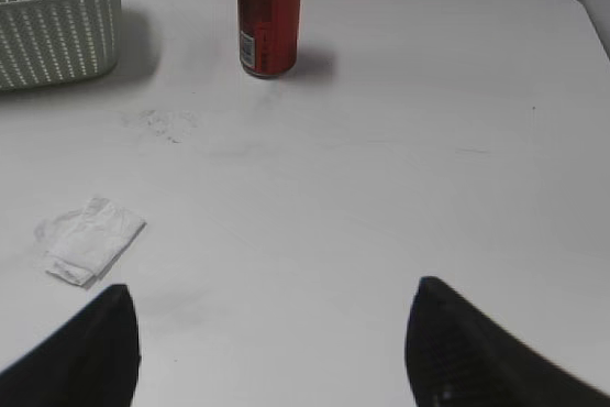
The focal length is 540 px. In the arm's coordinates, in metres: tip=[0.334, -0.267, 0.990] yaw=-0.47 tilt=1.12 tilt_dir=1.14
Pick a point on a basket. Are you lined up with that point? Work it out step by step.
Basket: at (28, 30)
Spot straight below the gripper: below the picture
Error right in the picture ≈ -0.199 m
Error up in the picture ≈ 0.333 m
Picture right, in the arm's axes = (cos(yaw), sin(yaw)) = (cos(-0.47), sin(-0.47)) = (0.892, -0.453)
Picture up, in the arm's axes = (-sin(yaw), cos(yaw)) = (0.453, 0.892)
Move = error right × picture right + error up × picture up = -0.199 × (0.892, -0.453) + 0.333 × (0.453, 0.892) = (-0.027, 0.387) m
Target = tip + move = (0.334, -0.267) + (-0.027, 0.387) = (0.307, 0.120) m
Length of the move = √((-0.027)² + 0.387²) = 0.388 m
Lined up (within 0.02 m)? 0.388 ≥ 0.02, so no
